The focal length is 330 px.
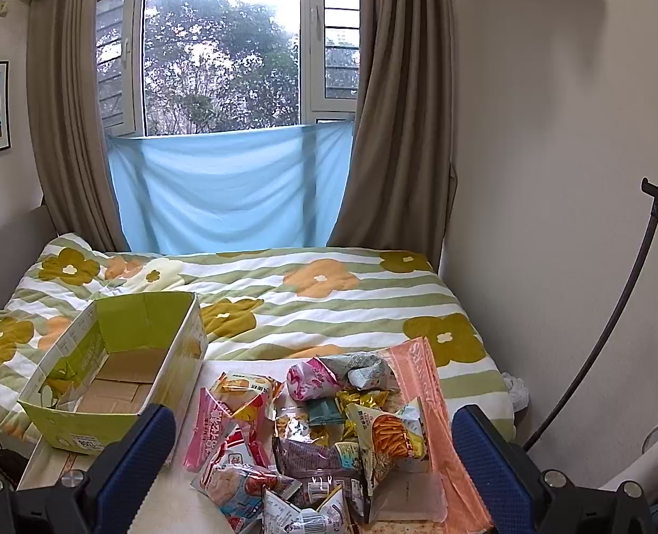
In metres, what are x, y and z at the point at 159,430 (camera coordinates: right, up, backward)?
(-0.060, -0.056, -0.094)

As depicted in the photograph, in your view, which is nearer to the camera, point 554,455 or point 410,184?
point 554,455

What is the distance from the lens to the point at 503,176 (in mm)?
998

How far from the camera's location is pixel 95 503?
52 mm

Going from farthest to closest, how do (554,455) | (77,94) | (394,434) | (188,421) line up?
(77,94) → (554,455) → (188,421) → (394,434)

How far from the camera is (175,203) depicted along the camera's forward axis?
4.989 feet

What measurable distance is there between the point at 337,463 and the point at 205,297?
0.911 m

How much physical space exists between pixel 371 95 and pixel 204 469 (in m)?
1.484

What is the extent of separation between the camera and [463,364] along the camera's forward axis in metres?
0.775

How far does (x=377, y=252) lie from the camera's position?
4.655 feet

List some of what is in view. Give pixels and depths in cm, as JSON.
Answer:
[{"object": "pink zip bag", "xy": [205, 428], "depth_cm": 36.5}]

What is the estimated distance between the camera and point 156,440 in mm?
90

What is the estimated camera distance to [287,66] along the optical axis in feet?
4.709

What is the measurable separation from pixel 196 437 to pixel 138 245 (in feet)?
4.858

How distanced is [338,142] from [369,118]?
0.226 meters

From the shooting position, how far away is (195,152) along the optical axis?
1462 mm

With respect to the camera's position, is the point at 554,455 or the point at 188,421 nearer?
the point at 188,421

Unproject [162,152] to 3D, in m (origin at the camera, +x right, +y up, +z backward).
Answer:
(-0.816, 0.604, -1.424)
